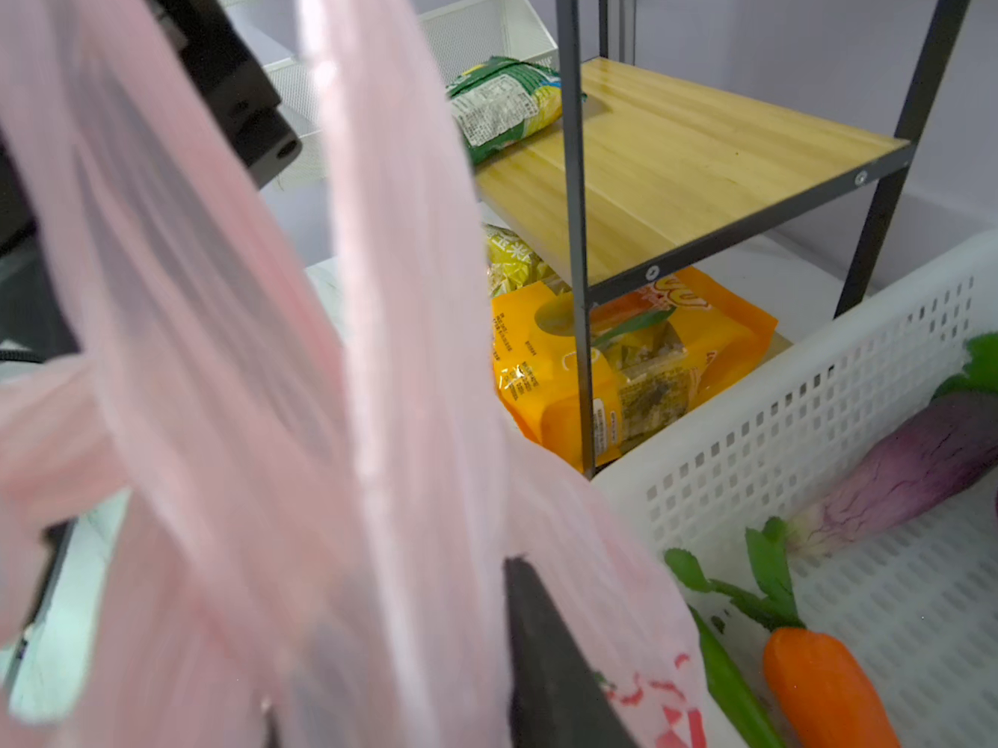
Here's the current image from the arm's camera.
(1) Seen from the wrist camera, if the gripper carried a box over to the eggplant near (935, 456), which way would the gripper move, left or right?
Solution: right
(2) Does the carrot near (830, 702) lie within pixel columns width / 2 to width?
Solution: yes
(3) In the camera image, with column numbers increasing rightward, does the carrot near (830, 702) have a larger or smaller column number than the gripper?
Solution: larger
